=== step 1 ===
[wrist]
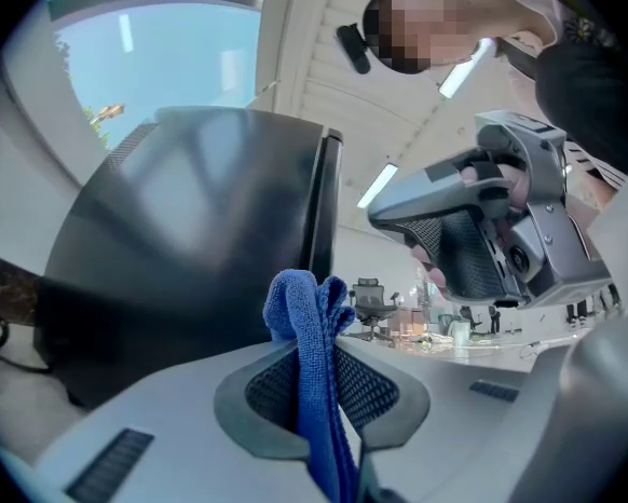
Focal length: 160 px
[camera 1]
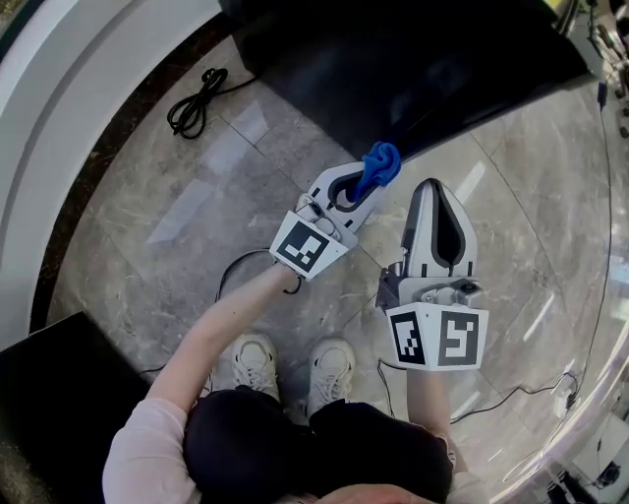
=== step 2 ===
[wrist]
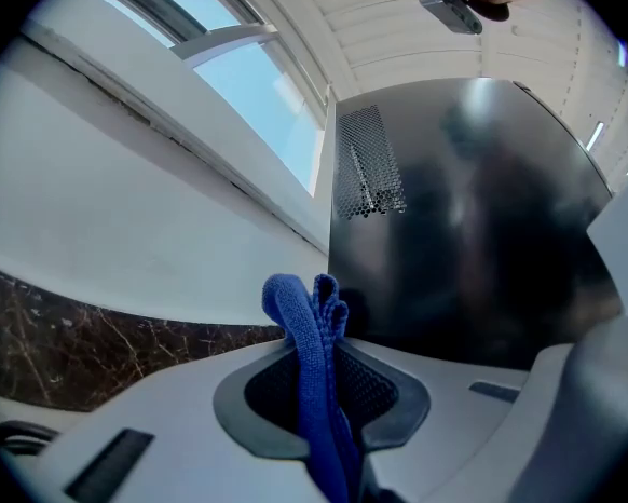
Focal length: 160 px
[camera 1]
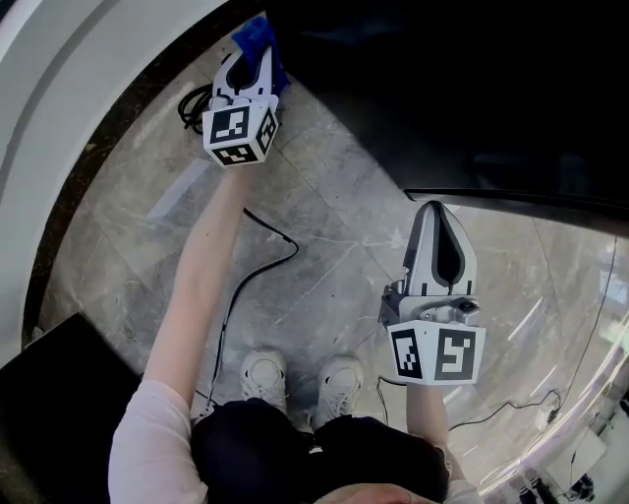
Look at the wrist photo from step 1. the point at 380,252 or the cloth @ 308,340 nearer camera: the cloth @ 308,340
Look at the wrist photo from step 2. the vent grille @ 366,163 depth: 0.16m
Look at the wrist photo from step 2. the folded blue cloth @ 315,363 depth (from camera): 0.08m
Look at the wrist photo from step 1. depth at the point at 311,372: 0.07m
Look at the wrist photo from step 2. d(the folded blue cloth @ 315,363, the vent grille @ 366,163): 0.19m
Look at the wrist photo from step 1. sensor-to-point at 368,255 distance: 4.29m
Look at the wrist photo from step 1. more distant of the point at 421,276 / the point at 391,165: the point at 421,276
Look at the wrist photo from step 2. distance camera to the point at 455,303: 0.10m
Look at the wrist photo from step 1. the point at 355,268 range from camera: 4.01m
